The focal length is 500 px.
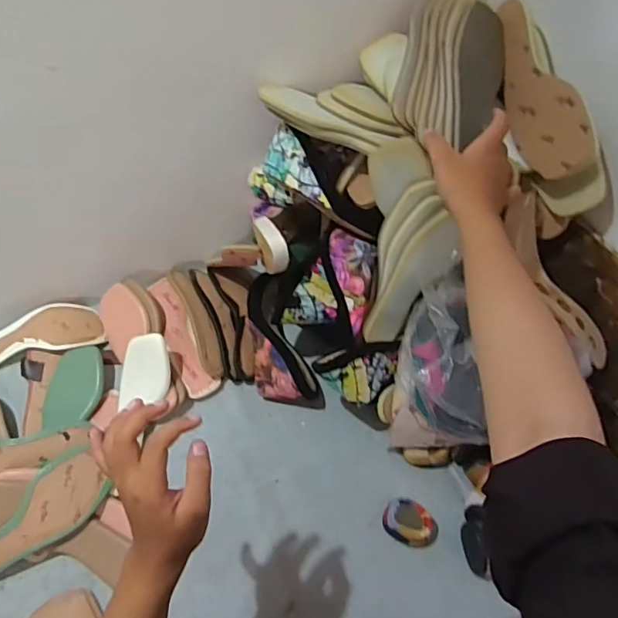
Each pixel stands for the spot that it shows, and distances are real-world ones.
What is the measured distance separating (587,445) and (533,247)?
1.248 ft

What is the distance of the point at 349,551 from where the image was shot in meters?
0.63

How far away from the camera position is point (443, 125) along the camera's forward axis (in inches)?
22.27

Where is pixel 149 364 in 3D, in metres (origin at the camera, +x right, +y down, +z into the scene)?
(-0.238, 0.084, 0.729)

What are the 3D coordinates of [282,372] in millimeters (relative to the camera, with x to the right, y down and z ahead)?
(-39, 95, 735)

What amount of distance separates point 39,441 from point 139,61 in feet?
1.69

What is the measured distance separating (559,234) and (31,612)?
0.81 m

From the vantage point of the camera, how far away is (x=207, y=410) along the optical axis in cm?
73.0

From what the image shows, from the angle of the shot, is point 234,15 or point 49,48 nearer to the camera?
point 49,48

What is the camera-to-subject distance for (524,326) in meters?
0.39

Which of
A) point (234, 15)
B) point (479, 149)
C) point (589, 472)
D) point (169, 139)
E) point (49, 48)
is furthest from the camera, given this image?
point (169, 139)

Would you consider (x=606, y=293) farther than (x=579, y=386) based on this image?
Yes

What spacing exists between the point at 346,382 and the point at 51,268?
0.48 metres

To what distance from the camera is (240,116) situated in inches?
28.86

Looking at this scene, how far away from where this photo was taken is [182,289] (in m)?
0.82

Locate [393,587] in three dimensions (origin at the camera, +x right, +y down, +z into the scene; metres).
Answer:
(0.104, 0.343, 0.596)

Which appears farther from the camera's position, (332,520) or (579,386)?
(332,520)

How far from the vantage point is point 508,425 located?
37.0cm

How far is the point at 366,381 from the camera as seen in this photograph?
26.08 inches

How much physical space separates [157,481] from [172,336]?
475 mm

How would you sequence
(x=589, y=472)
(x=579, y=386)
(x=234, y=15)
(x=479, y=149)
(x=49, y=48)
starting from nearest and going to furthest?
1. (x=589, y=472)
2. (x=579, y=386)
3. (x=479, y=149)
4. (x=49, y=48)
5. (x=234, y=15)

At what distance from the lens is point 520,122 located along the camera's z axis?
61.6cm

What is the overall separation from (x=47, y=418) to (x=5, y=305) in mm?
208
